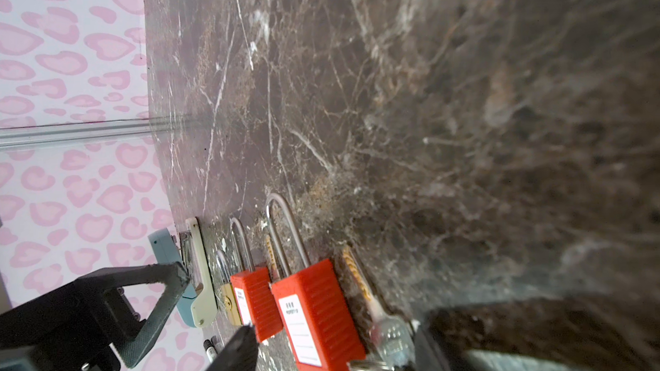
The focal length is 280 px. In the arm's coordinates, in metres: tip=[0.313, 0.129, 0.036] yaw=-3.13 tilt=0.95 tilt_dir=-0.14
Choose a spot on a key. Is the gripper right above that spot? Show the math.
Key: pixel (386, 337)
Going straight down, the gripper lands at: (386, 304)
Offset right in the image ≈ 0.002 m
Offset up in the image ≈ -0.014 m
Image right, in the arm's axes = (cos(yaw), sin(yaw)) = (cos(-3.13), sin(-3.13)) = (-1.000, -0.012)
Image up, in the arm's axes = (-sin(yaw), cos(yaw)) = (0.012, -1.000)
Move = offset right × image right + offset up × image up = 0.002 × (-1.000, -0.012) + (-0.014) × (0.012, -1.000) = (-0.002, 0.014) m
New position = tip + move = (0.313, 0.129) + (-0.002, 0.014) = (0.311, 0.143) m
Distance to move = √((-0.002)² + 0.014²) = 0.014 m
Lined up (within 0.02 m)? 0.014 < 0.02, so yes
